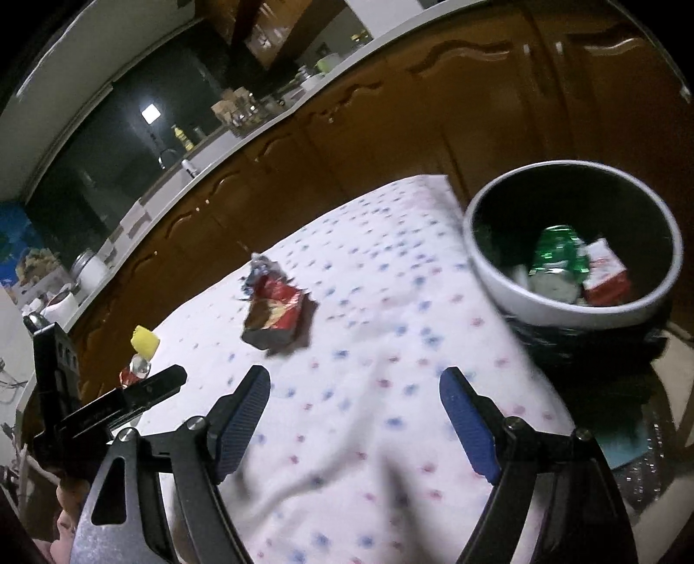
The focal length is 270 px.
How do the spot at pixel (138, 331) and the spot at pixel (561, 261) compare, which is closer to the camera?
The spot at pixel (561, 261).
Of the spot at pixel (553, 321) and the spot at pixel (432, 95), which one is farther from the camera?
The spot at pixel (432, 95).
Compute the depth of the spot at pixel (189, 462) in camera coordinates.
Roughly 5.5 cm.
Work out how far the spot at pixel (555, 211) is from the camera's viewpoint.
Roughly 23.0 cm.
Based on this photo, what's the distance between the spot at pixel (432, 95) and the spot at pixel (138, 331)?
Roughly 97.1 cm.
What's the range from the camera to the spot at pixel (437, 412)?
Roughly 14.4 cm.
